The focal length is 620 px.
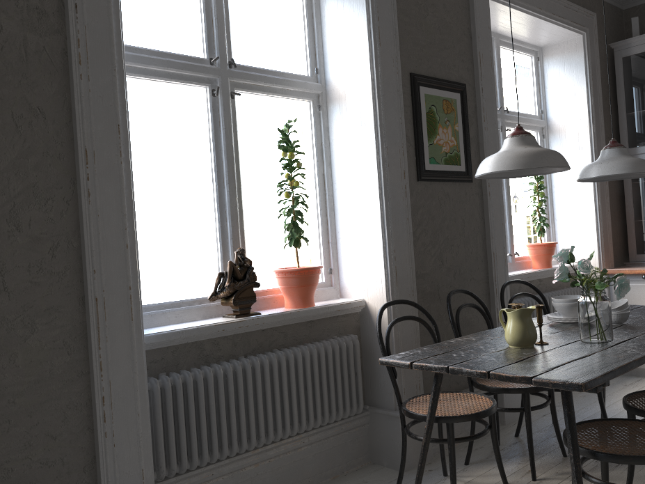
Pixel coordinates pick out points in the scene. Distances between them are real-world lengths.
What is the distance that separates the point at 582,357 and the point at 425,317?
1.24 meters

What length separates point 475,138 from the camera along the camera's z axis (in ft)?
12.7

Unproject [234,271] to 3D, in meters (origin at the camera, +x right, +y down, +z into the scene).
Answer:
(-0.42, 0.14, 2.94)

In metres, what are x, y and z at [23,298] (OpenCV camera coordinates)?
(-1.00, 0.19, 2.13)

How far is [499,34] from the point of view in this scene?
15.7 feet

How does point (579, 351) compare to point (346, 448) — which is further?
point (346, 448)

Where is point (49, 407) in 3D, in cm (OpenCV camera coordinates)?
(-93, 56, 216)

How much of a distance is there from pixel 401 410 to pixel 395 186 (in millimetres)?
1172

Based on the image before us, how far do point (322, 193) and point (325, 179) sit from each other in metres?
0.09

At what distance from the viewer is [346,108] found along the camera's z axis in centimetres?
342

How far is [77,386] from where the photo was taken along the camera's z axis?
7.31 ft

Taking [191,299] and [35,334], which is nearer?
[35,334]

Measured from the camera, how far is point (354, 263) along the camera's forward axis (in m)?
3.44

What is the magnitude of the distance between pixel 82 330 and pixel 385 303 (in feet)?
4.66

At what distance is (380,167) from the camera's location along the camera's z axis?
3274 mm

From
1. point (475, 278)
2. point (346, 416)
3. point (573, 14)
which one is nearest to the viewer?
point (346, 416)

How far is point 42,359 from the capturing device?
7.08 ft

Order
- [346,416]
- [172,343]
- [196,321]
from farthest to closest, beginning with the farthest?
[346,416] → [196,321] → [172,343]

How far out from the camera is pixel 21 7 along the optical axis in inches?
85.2

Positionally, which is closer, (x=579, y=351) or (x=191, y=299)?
(x=579, y=351)

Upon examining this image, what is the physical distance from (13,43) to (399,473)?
94.3 inches

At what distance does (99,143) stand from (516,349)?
5.99ft

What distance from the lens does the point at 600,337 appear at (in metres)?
2.50
